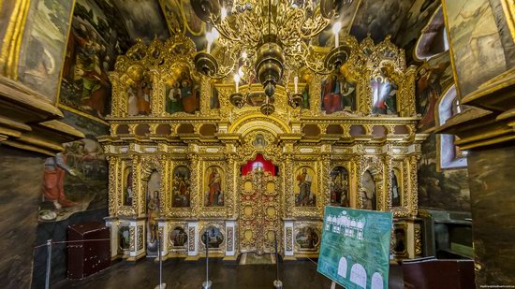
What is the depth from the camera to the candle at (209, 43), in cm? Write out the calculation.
Opposite edges: (209, 31), (210, 53)
True size parallel to the image plane ~ 28.9 cm
Size in pixels = sqrt((210 - 209)**2 + (53 - 31)**2) = 22 px
Focal length ~ 180 px
Distance from the camera = focal length * true size / size in pixels = 180 * 28.9 / 22 = 236.5 cm
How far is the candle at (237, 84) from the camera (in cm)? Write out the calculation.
Opposite edges: (236, 73), (238, 92)
True size parallel to the image plane ~ 33.4 cm
Size in pixels = sqrt((238 - 236)**2 + (92 - 73)**2) = 19 px
Distance from the camera = focal length * true size / size in pixels = 180 * 33.4 / 19 = 316.4 cm
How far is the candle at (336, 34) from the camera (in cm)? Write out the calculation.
Opposite edges: (338, 21), (335, 47)
True size parallel to the image plane ~ 33.7 cm
Size in pixels = sqrt((338 - 335)**2 + (47 - 21)**2) = 26 px
Distance from the camera = focal length * true size / size in pixels = 180 * 33.7 / 26 = 233.3 cm
